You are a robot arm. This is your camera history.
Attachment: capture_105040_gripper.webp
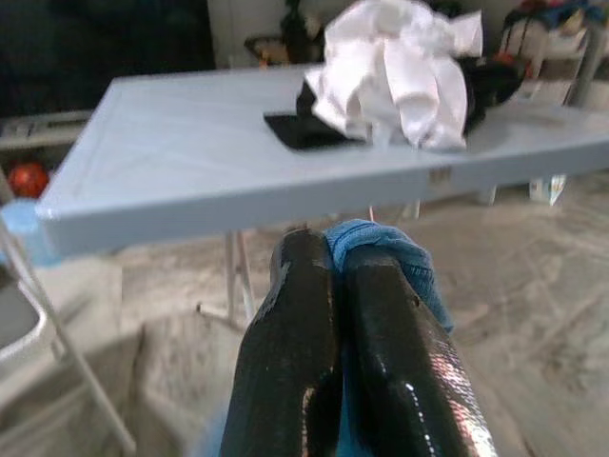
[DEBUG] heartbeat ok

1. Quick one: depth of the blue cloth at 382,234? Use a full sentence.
The z-distance from the camera to the blue cloth at 382,234 is 3.4 inches.
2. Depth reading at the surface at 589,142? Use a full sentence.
The distance between the lens and the surface at 589,142 is 19.2 inches.
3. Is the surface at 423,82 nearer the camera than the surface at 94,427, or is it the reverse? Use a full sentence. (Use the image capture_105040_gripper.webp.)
Of the surface at 423,82 and the surface at 94,427, the camera is closer to the surface at 423,82.
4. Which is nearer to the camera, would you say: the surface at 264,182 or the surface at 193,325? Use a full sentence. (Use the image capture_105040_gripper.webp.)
From the camera's viewpoint, the closer of the surface at 264,182 and the surface at 193,325 is the surface at 264,182.
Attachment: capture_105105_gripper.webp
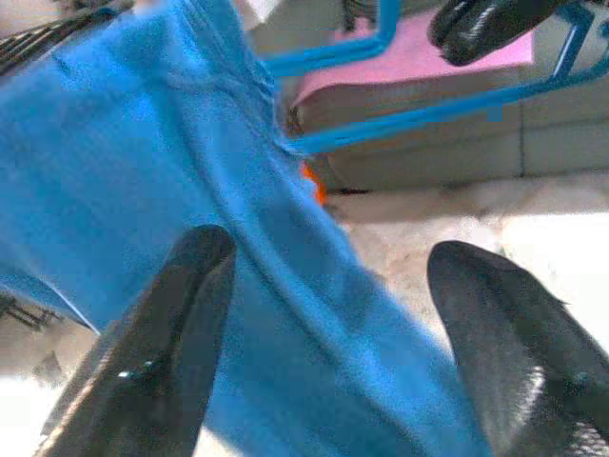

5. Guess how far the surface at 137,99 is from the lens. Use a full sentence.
The surface at 137,99 is at a depth of 5.1 inches.
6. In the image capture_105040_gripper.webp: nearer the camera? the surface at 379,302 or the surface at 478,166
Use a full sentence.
Comparing the surface at 379,302 and the surface at 478,166, the smaller distance from the camera belongs to the surface at 379,302.
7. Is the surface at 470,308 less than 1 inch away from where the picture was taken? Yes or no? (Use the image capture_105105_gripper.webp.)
No.
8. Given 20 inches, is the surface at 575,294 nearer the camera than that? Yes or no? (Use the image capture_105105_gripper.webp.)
No.
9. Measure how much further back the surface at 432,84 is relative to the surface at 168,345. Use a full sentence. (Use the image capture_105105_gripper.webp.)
The depth of the surface at 432,84 minus the depth of the surface at 168,345 comes out to 29.9 inches.
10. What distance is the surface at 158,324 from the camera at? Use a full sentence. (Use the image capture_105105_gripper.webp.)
The camera is separated from the surface at 158,324 by 2.4 inches.
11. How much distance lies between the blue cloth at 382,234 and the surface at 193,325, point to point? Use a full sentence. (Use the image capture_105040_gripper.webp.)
The distance separating the blue cloth at 382,234 and the surface at 193,325 is roughly 45.6 inches.
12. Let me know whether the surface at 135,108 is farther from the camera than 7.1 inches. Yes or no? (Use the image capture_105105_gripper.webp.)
No.
